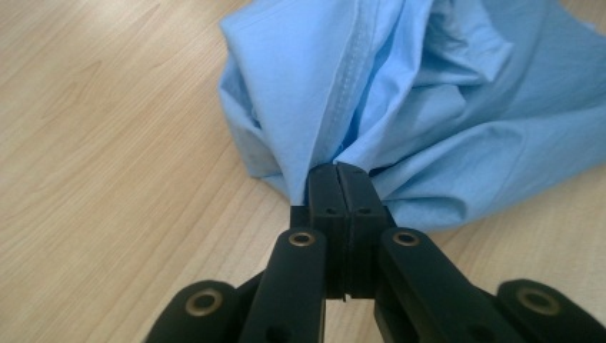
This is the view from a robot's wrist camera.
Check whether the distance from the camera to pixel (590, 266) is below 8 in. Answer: yes
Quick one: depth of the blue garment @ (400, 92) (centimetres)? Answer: 11.8 cm
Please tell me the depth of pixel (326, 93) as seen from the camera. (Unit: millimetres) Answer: 119 mm
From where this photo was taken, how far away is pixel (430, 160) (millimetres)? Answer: 136 mm
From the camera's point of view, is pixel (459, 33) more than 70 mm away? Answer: yes
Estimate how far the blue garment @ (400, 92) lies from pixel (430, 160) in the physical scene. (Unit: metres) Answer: 0.037 m
